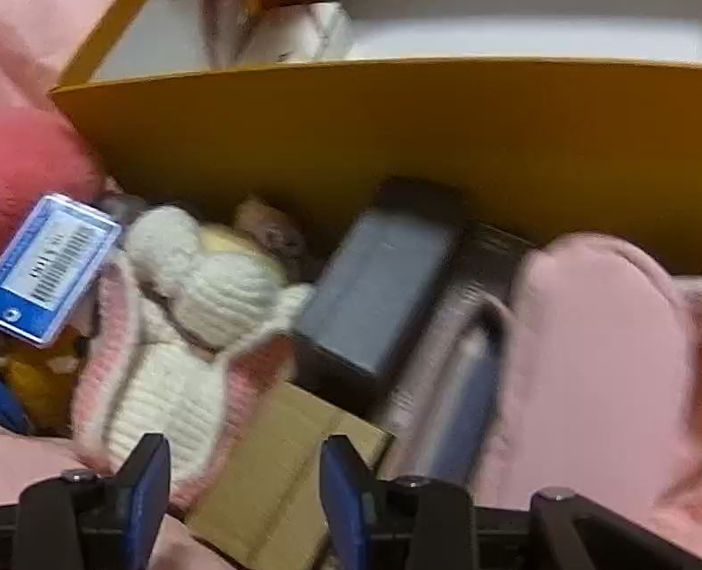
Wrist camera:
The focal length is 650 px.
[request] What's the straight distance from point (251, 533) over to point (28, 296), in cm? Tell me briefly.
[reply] Roughly 11.7cm.
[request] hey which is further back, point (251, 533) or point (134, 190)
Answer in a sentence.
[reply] I think point (134, 190).
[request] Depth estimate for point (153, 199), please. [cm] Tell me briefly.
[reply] About 29.8cm.
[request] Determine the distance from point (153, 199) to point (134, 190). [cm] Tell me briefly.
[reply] Estimated: 1.0cm.
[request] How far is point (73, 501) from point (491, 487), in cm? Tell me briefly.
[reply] ~9.0cm
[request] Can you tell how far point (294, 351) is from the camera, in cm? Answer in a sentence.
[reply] The camera is 21.6cm from point (294, 351).
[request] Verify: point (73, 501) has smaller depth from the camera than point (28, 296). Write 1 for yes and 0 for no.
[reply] 1
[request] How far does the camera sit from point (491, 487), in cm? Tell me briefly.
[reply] 14.0cm, roughly.
